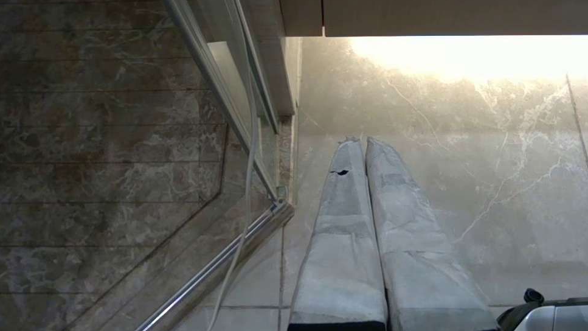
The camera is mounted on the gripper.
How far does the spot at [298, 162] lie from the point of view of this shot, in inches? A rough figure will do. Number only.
31

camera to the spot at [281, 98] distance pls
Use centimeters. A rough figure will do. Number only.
69

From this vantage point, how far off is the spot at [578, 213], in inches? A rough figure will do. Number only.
27

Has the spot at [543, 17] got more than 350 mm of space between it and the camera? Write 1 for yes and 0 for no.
1

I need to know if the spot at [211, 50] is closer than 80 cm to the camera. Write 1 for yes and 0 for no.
1

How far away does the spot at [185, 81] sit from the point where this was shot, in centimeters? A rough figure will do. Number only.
85

